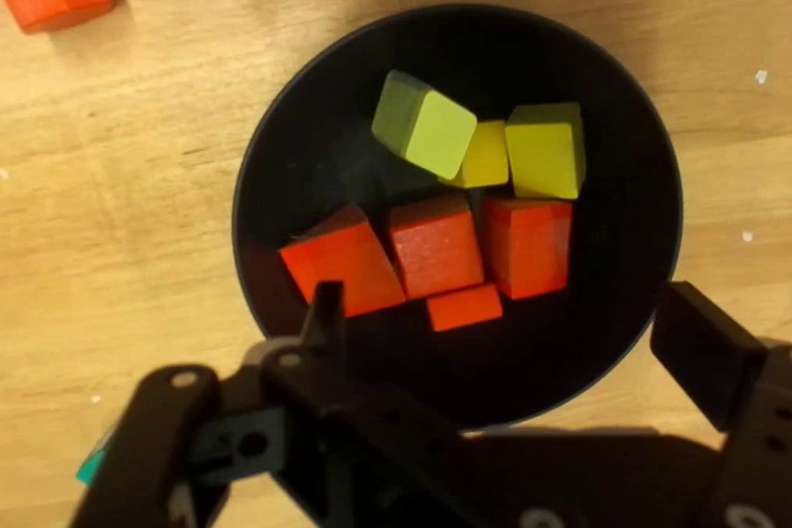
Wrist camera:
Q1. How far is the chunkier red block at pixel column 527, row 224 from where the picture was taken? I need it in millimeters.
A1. 246 millimeters or so.

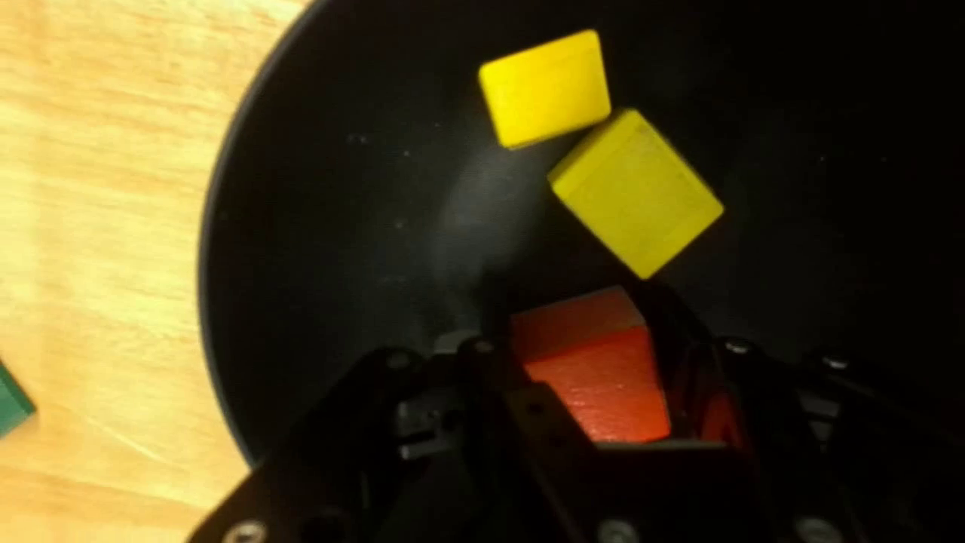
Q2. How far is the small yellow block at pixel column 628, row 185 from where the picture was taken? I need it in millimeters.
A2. 137 millimeters or so.

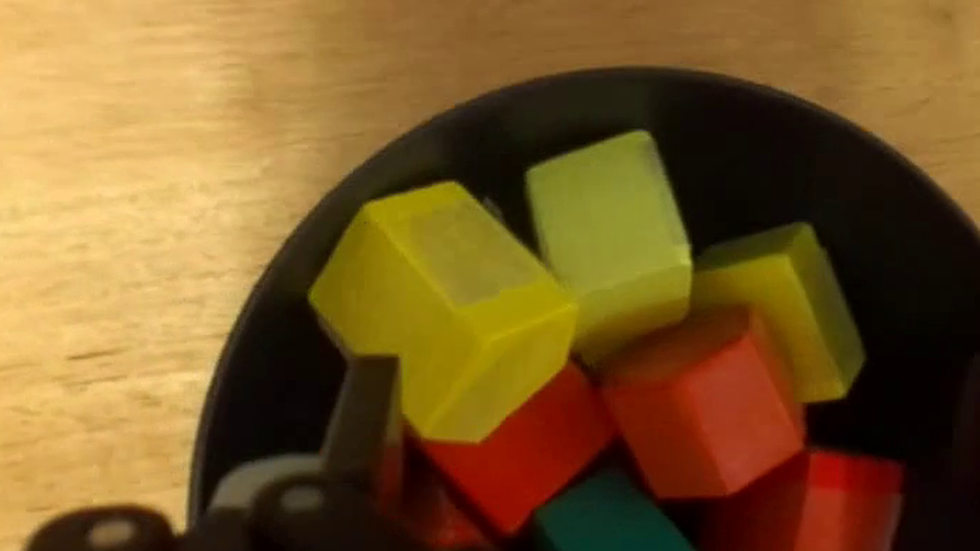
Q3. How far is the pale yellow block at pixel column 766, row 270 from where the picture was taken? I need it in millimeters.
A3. 214 millimeters or so.

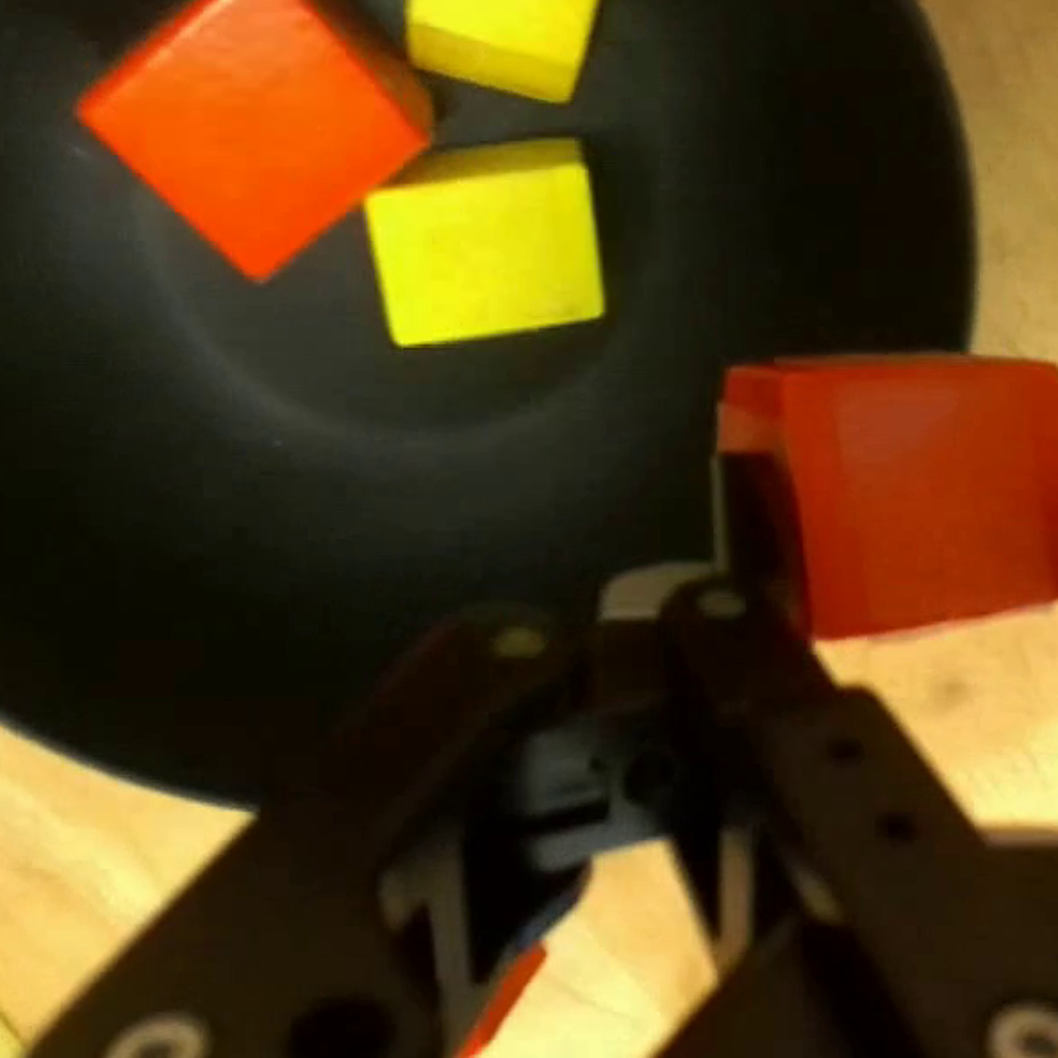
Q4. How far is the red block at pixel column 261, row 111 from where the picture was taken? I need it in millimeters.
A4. 197 millimeters or so.

